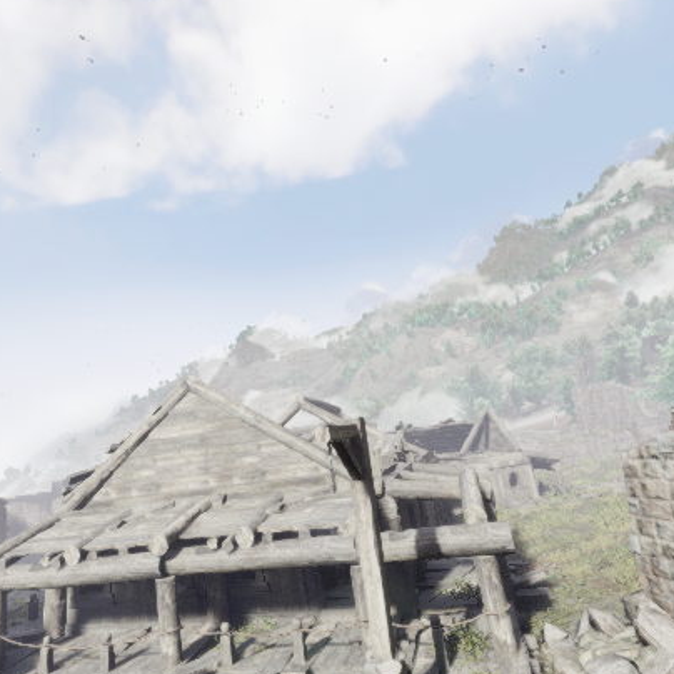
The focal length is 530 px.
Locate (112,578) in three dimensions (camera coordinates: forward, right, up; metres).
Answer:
(10.71, -4.80, -5.22)

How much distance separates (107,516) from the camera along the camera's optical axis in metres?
13.4

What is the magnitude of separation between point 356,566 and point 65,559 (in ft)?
21.6

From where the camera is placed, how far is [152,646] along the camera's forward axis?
11.3m

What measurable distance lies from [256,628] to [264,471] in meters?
3.73

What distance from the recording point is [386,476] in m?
13.5

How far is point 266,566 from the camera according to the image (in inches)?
400

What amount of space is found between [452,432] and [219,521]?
3064 centimetres

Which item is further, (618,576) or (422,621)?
(618,576)

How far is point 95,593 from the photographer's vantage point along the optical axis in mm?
13217

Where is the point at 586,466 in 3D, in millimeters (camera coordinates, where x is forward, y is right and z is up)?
(42894, 20573, -11047)

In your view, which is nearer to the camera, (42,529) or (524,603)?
(524,603)

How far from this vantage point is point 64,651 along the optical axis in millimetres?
11775

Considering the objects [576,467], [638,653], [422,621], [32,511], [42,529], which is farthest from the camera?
[32,511]

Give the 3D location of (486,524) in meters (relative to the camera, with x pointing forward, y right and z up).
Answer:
(9.53, 2.79, -3.58)

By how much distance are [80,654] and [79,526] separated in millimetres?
3072

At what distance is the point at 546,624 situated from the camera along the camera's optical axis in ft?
31.7

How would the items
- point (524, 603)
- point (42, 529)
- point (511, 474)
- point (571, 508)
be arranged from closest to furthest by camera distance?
point (524, 603) < point (42, 529) < point (571, 508) < point (511, 474)

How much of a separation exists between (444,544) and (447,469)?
6940 millimetres

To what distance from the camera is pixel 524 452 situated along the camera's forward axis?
33640mm

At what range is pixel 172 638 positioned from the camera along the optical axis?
1009cm

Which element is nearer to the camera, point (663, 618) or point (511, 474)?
point (663, 618)

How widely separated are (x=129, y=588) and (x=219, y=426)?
4804mm
